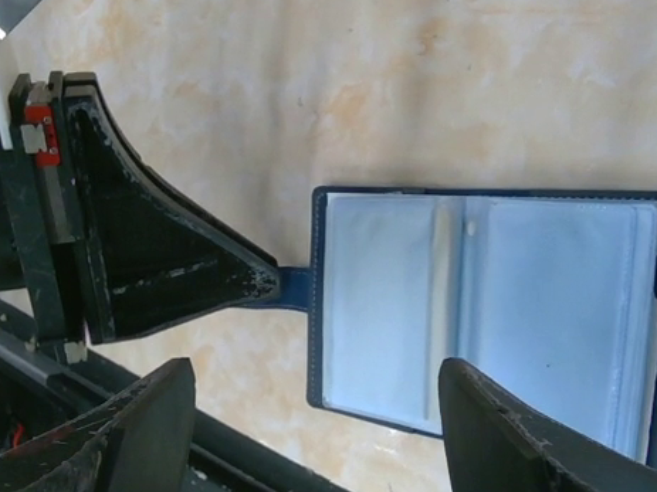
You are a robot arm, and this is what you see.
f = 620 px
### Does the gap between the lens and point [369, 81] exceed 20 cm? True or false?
True

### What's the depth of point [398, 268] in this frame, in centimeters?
25.5 cm, roughly.

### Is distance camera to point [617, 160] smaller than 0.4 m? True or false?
True

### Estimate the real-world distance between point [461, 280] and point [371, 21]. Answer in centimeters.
12.1 cm or so.

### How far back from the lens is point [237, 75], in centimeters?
Depth: 32.4 cm.

